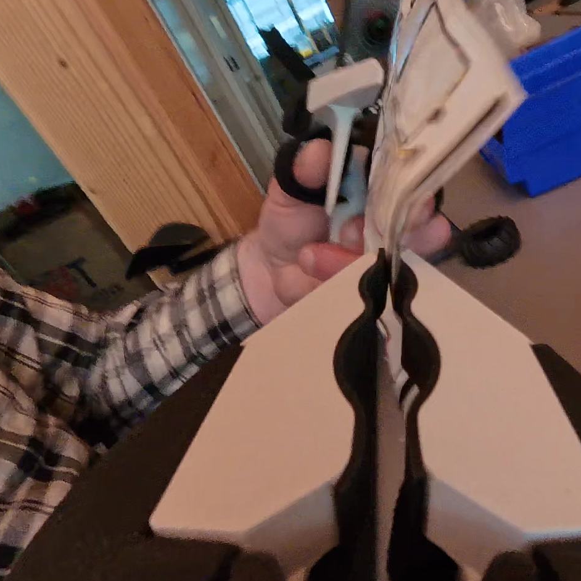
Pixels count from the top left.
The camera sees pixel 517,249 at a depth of 420 mm.
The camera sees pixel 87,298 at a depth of 2871 mm.
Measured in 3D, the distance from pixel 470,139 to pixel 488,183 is 538 mm.
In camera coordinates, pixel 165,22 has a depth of 4439 mm.
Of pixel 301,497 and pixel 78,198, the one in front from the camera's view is pixel 301,497.
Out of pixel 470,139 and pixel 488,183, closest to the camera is pixel 470,139.
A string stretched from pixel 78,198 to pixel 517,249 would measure 2798 mm.
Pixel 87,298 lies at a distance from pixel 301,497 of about 2978 mm.
